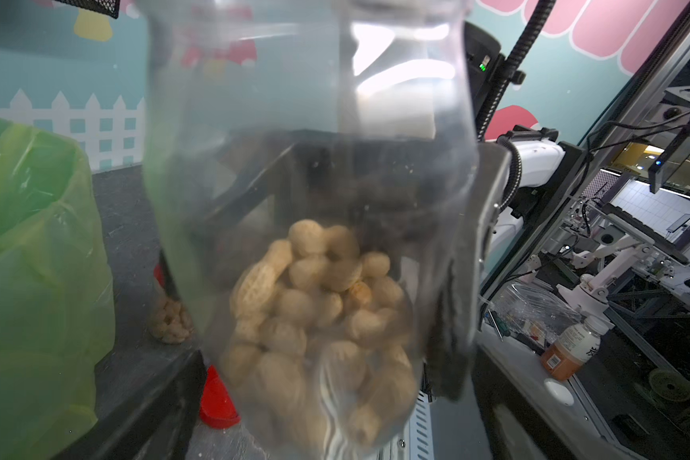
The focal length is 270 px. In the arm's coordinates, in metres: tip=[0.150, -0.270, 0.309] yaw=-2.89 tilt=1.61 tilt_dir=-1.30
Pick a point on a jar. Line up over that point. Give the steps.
Jar: pixel (312, 191)
Where the gripper would land: (335, 365)
Gap right in the picture: about -0.027 m
Gap up in the picture: about 0.006 m
Picture right, in the arm's axes = (cos(yaw), sin(yaw)) = (cos(-2.89), sin(-2.89)) = (-0.969, -0.249)
Picture up, in the arm's axes = (-sin(yaw), cos(yaw)) = (0.249, -0.969)
Move = gap right * picture right + gap up * picture up = -0.027 * (-0.969, -0.249) + 0.006 * (0.249, -0.969) = (0.028, 0.001) m
Target = tip + move = (0.150, -0.270) + (0.028, 0.001) = (0.178, -0.269) m
Distance to move = sqrt(0.028^2 + 0.001^2) = 0.028 m
Lined up before the move (within 0.02 m)? 0.028 >= 0.02, so no
